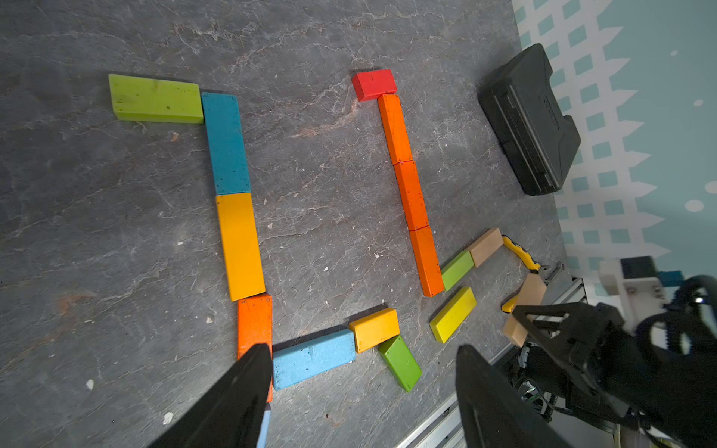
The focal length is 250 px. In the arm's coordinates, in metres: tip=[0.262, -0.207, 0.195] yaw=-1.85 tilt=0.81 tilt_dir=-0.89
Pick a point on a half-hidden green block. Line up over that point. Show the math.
Half-hidden green block: pixel (145, 98)
Where the gripper would land: (269, 302)
Offset right in the image ≈ -0.107 m
Offset up in the image ≈ 0.160 m
Image right, in the arm's axes = (cos(yaw), sin(yaw)) = (cos(-1.85), sin(-1.85)) = (-0.276, -0.961)
Image up, in the arm's axes = (-sin(yaw), cos(yaw)) = (0.961, -0.276)
Move = offset right × image right + offset up × image up = -0.107 × (-0.276, -0.961) + 0.160 × (0.961, -0.276) = (0.183, 0.059) m
New position = tip + move = (0.262, -0.207) + (0.183, 0.059) = (0.445, -0.148) m
Length of the move = √(0.183² + 0.059²) = 0.192 m
Lined up already (within 0.02 m)? 0.192 ≥ 0.02, so no
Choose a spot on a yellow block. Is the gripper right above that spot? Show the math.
Yellow block: pixel (240, 240)
Where the gripper would land: (269, 302)
Offset right in the image ≈ -0.029 m
Offset up in the image ≈ 0.054 m
Image right, in the arm's axes = (cos(yaw), sin(yaw)) = (cos(-1.85), sin(-1.85)) = (-0.276, -0.961)
Image up, in the arm's axes = (-sin(yaw), cos(yaw)) = (0.961, -0.276)
Move = offset right × image right + offset up × image up = -0.029 × (-0.276, -0.961) + 0.054 × (0.961, -0.276) = (0.060, 0.013) m
New position = tip + move = (0.262, -0.207) + (0.060, 0.013) = (0.322, -0.194) m
Length of the move = √(0.060² + 0.013²) = 0.061 m
Lined up (within 0.02 m)? 0.061 ≥ 0.02, so no
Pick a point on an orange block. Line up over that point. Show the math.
Orange block: pixel (255, 307)
Where the gripper would land: (269, 302)
Offset right in the image ≈ -0.013 m
Offset up in the image ≈ -0.003 m
Image right, in the arm's axes = (cos(yaw), sin(yaw)) = (cos(-1.85), sin(-1.85)) = (-0.276, -0.961)
Image up, in the arm's axes = (-sin(yaw), cos(yaw)) = (0.961, -0.276)
Move = offset right × image right + offset up × image up = -0.013 × (-0.276, -0.961) + (-0.003) × (0.961, -0.276) = (0.001, 0.013) m
New position = tip + move = (0.262, -0.207) + (0.001, 0.013) = (0.263, -0.194) m
Length of the move = √(0.001² + 0.013²) = 0.013 m
Lined up already (within 0.02 m)? 0.013 < 0.02, so yes
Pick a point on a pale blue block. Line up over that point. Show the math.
Pale blue block: pixel (327, 352)
Where the gripper would land: (269, 302)
Offset right in the image ≈ 0.060 m
Offset up in the image ≈ -0.051 m
Image right, in the arm's axes = (cos(yaw), sin(yaw)) = (cos(-1.85), sin(-1.85)) = (-0.276, -0.961)
Image up, in the arm's axes = (-sin(yaw), cos(yaw)) = (0.961, -0.276)
Move = offset right × image right + offset up × image up = 0.060 × (-0.276, -0.961) + (-0.051) × (0.961, -0.276) = (-0.066, -0.044) m
New position = tip + move = (0.262, -0.207) + (-0.066, -0.044) = (0.196, -0.251) m
Length of the move = √((-0.066)² + (-0.044)²) = 0.079 m
Lined up already (within 0.02 m)? 0.079 ≥ 0.02, so no
